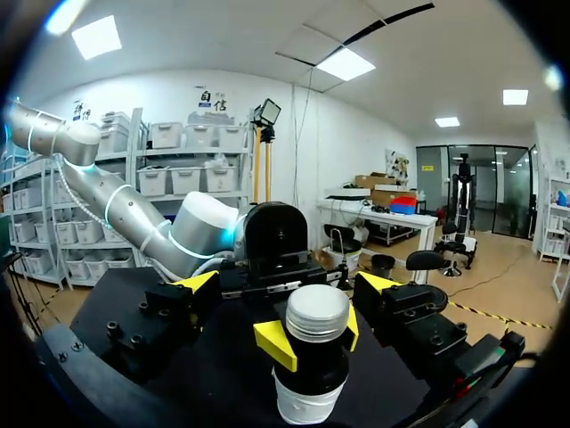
If you measured from the camera, would point (233, 325) or point (250, 135) be closer?
Options: point (250, 135) | point (233, 325)
point (233, 325)

Say the depth of point (372, 241).
Options: 1.65 metres | 3.14 metres
3.14 metres

closer to camera: point (304, 149) or point (304, 291)?
Options: point (304, 291) | point (304, 149)
point (304, 291)

What's the range from the camera to point (298, 113)?
Options: 2.45 metres | 1.40 metres
2.45 metres

Tell me if point (343, 172) is beyond 1.6 metres from the camera.
Options: No | Yes
Yes

